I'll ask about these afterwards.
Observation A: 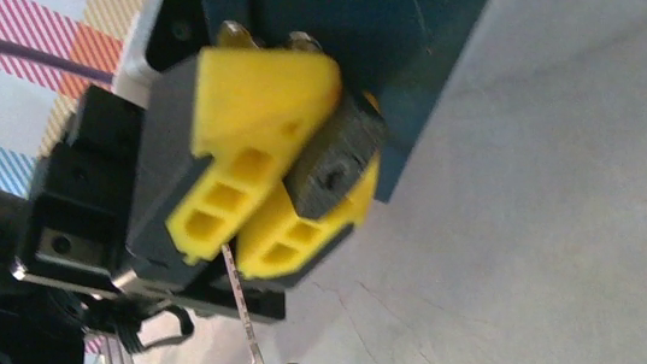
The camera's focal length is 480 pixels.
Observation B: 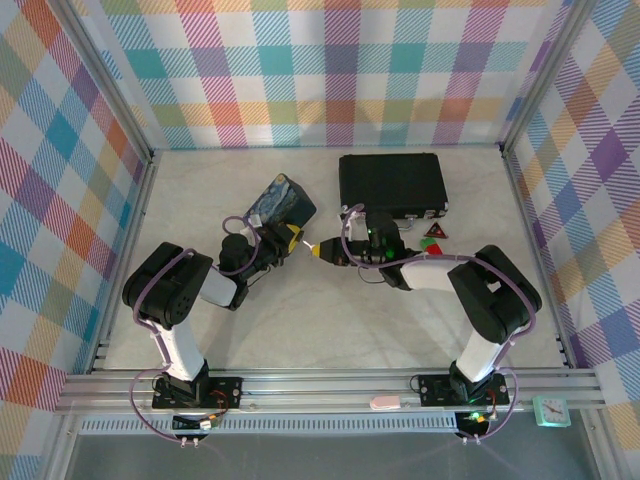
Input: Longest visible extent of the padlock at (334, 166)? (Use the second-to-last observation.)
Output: Taking its longest dimension, the padlock at (334, 166) measures about 3.3 cm.
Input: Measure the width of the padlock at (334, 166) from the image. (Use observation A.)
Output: A gripper closing on the padlock at (334, 166) needs an opening of about 1.6 cm.
